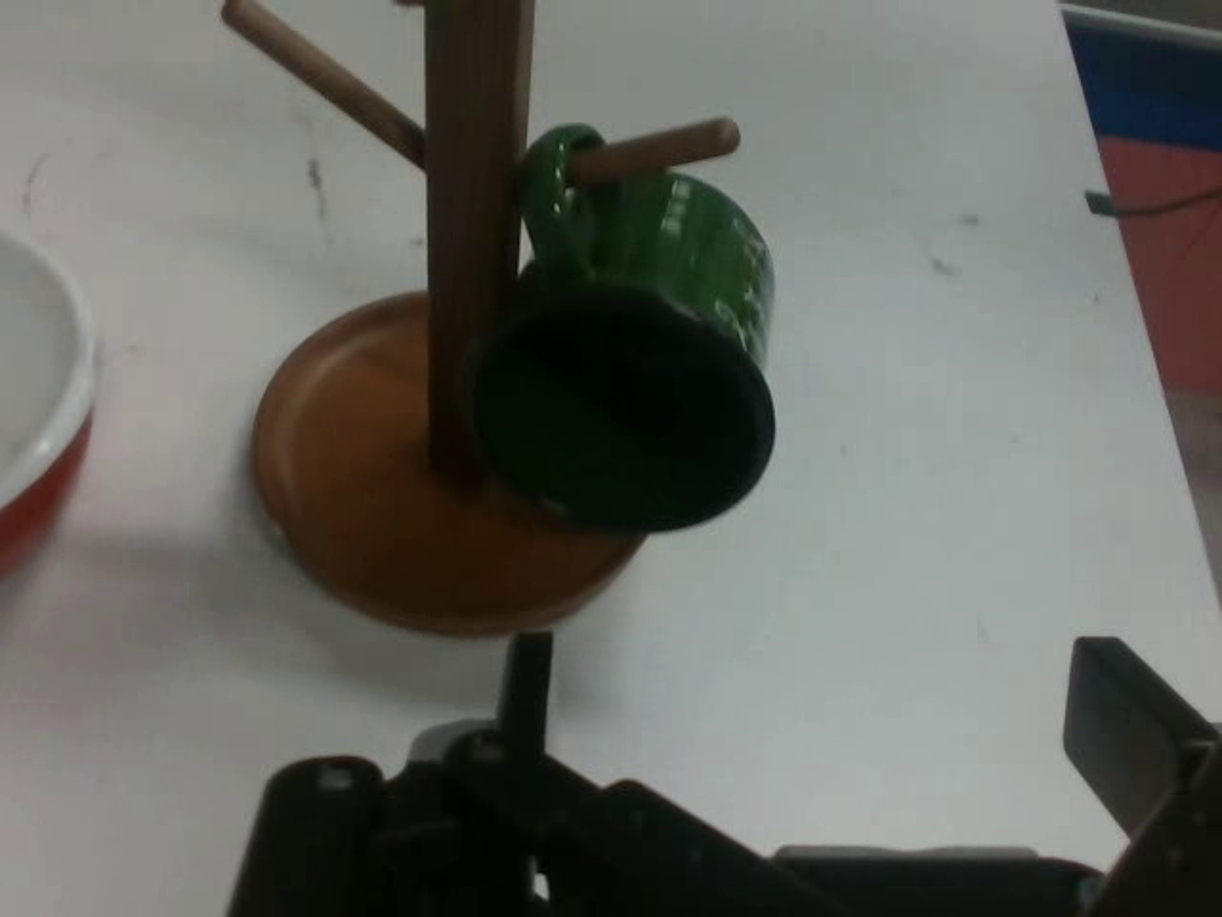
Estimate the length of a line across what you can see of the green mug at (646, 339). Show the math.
Real size ≈ 6.9 cm
Endpoints: (511, 308), (760, 366)
Size in pixels = √((760 - 511)² + (366 - 308)²) = 256 px
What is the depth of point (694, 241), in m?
0.32
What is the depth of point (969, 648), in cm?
41.4
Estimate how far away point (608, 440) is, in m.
0.36
